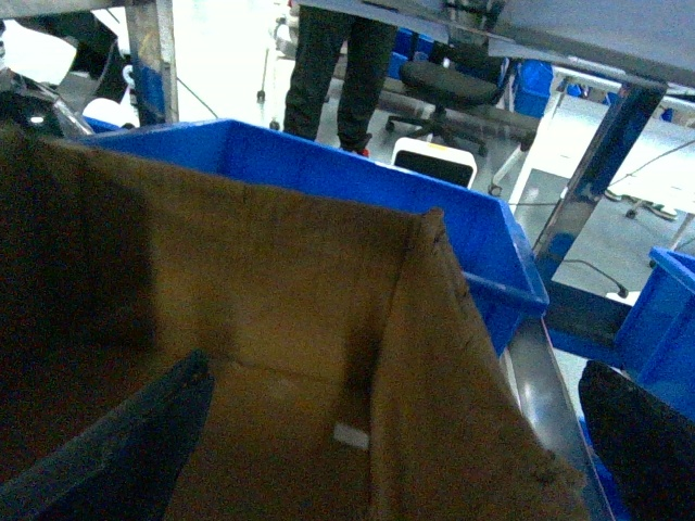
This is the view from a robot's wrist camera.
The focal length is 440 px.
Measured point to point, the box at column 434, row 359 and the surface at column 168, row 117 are 71 centimeters apart.
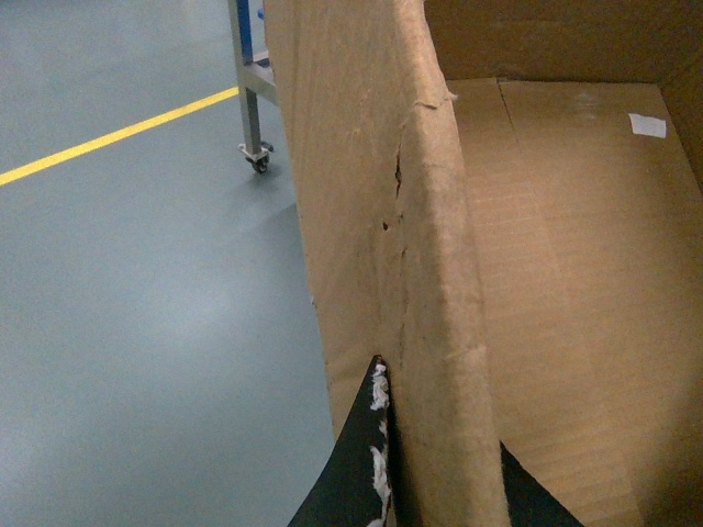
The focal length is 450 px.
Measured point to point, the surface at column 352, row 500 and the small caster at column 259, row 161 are 140 centimeters apart.
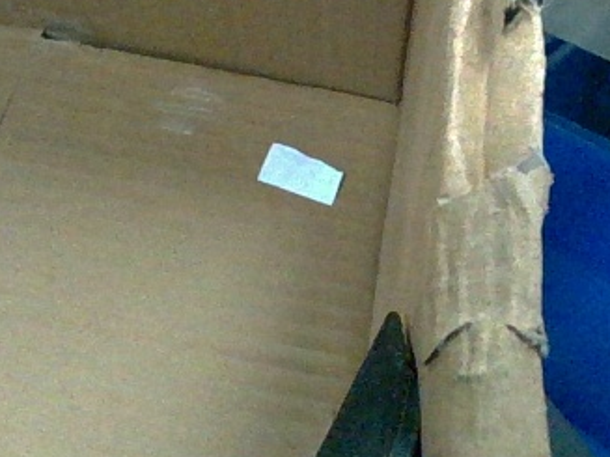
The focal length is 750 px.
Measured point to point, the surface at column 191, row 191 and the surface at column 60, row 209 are 5 centimeters apart.
